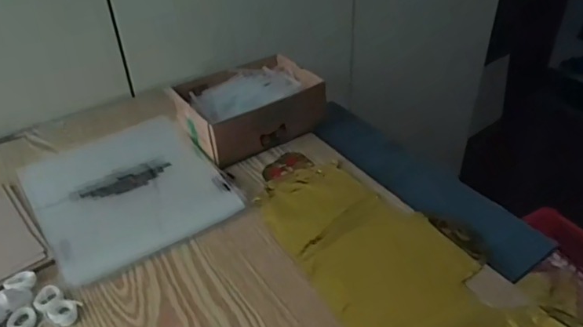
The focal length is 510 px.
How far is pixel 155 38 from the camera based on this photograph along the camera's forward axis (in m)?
1.045

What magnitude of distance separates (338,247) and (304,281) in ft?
0.183

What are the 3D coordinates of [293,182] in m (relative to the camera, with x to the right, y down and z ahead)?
(0.003, 0.024, 0.642)

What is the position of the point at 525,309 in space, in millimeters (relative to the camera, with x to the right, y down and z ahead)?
(227, 142, 492)

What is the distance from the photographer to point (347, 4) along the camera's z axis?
1.015 metres

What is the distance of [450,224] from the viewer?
629mm

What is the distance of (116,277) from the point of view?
0.534 m

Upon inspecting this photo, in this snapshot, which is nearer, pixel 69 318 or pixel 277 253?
pixel 69 318

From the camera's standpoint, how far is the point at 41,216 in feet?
1.963

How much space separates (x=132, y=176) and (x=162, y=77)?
475mm

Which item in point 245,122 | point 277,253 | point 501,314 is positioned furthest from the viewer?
point 245,122

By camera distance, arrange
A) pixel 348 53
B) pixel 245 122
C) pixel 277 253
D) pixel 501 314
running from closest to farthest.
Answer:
1. pixel 501 314
2. pixel 277 253
3. pixel 245 122
4. pixel 348 53

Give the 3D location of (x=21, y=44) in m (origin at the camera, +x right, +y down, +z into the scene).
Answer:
(-0.365, -0.161, 0.686)

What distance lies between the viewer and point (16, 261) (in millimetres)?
553

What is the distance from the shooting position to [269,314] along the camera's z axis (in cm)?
49.2

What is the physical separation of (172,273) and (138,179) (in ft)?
0.522

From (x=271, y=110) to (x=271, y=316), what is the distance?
0.292m

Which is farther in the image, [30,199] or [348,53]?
[348,53]

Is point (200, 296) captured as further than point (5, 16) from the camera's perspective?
No

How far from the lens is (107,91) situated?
29.65 inches

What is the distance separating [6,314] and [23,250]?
0.091m

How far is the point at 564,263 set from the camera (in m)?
0.982

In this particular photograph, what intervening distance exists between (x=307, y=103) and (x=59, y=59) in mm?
355
